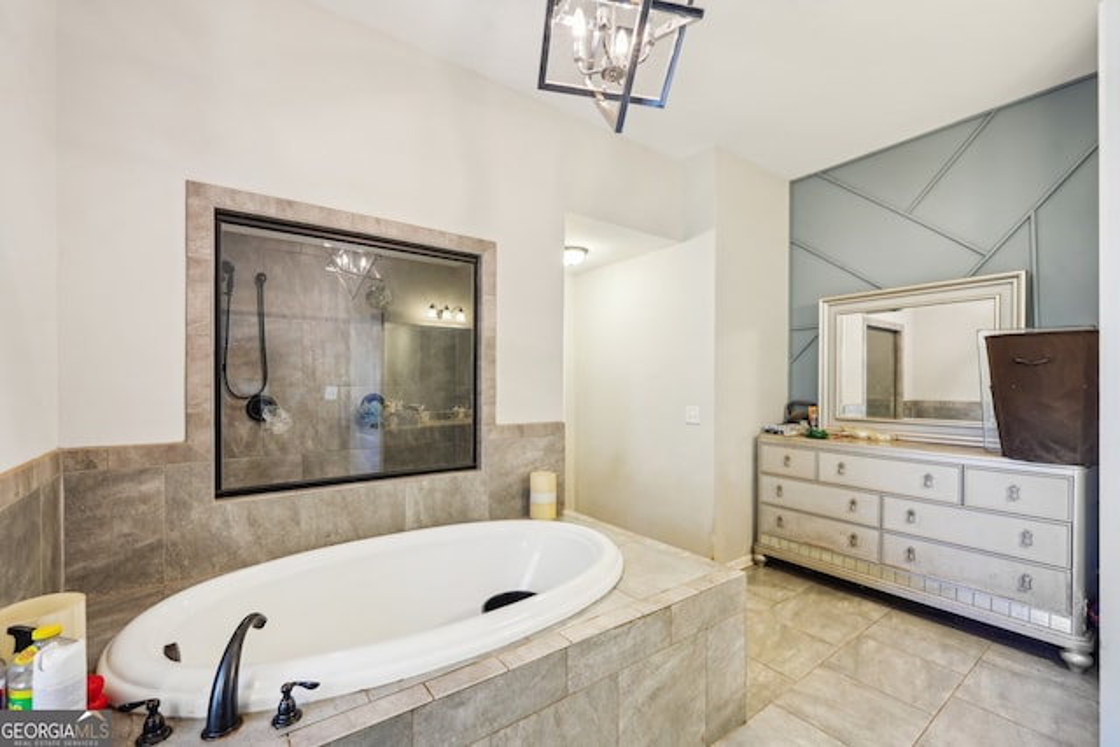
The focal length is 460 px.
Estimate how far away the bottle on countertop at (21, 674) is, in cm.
77.1
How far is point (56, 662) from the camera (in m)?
0.79
